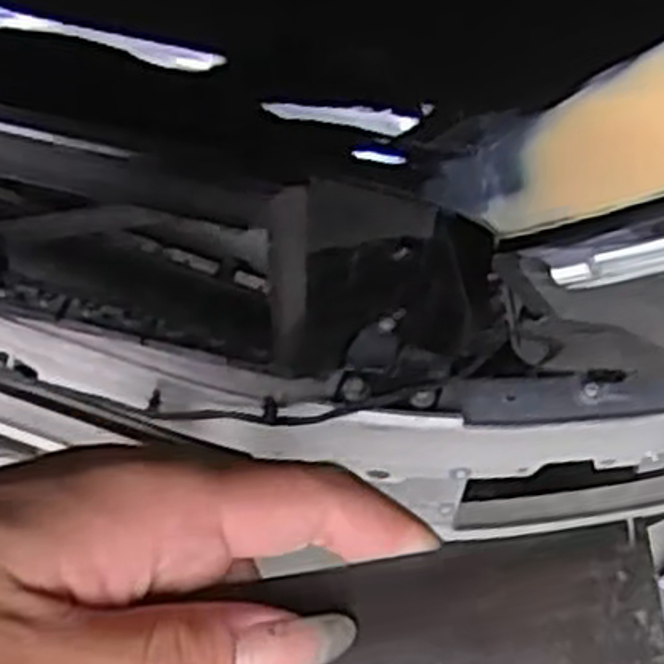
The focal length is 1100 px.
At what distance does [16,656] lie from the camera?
0.695 feet

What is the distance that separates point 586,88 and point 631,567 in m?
0.31

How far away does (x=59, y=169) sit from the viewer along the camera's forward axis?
2.170ft

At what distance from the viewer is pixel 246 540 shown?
240 millimetres

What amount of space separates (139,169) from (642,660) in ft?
1.55

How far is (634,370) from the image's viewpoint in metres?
0.79

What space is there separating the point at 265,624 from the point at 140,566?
29mm

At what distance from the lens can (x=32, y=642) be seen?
0.21 meters

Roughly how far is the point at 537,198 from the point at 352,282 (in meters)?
0.25

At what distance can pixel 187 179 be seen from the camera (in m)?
0.64

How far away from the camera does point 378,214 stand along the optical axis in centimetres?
64.1

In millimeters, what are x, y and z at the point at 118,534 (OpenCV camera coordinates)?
(-42, 41, 225)

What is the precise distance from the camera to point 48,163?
661 millimetres

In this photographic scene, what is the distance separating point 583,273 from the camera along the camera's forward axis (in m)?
0.62

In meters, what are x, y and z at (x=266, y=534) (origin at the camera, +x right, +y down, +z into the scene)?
(-0.014, 0.044, 0.241)

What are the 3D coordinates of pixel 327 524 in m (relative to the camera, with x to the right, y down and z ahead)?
(-0.001, 0.043, 0.243)

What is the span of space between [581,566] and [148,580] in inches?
3.74

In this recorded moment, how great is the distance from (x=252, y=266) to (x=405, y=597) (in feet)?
2.50
